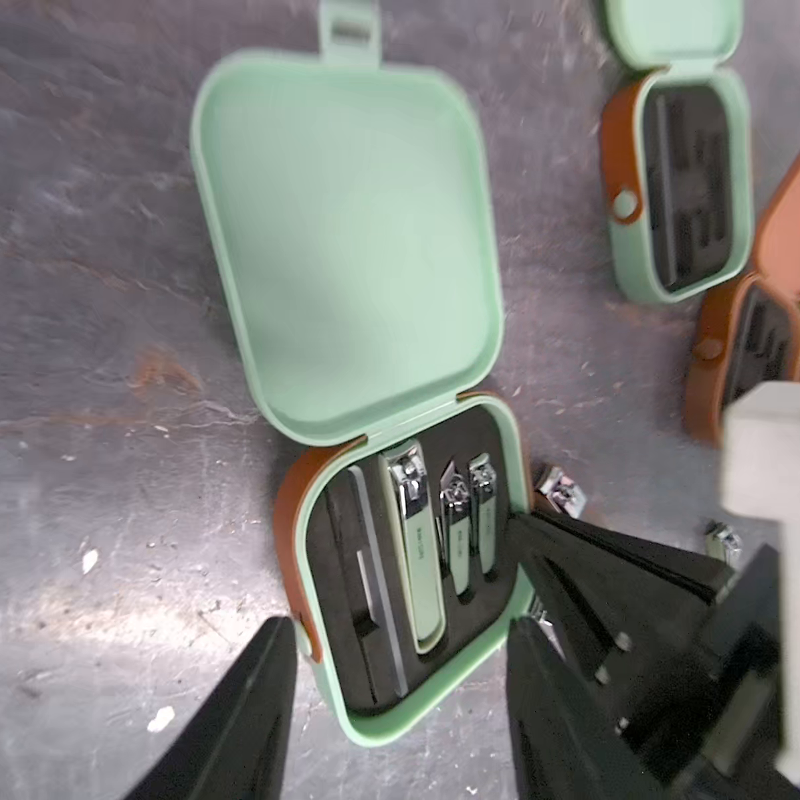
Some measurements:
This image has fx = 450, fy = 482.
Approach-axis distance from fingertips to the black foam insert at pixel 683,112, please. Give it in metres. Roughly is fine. 0.22 metres
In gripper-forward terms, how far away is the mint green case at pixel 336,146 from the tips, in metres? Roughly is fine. 0.11 metres
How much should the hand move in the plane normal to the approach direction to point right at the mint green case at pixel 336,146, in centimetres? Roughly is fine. Left by 2 centimetres, up by 9 centimetres
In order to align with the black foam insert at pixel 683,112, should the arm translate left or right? Right
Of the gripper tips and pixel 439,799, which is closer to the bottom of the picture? Pixel 439,799
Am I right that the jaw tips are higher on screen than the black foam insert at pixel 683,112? No
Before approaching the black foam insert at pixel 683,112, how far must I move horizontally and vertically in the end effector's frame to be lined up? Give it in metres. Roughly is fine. Right by 0.16 metres, up by 0.10 metres
